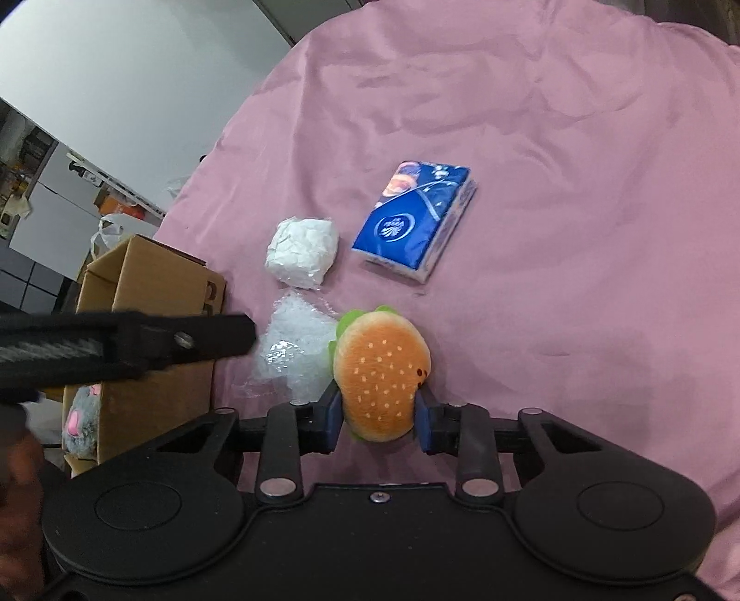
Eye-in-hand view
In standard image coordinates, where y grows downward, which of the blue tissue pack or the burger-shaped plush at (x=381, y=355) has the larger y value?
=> the burger-shaped plush
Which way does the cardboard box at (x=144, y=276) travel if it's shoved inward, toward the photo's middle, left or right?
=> right
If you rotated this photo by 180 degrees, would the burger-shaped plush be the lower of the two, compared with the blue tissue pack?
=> no
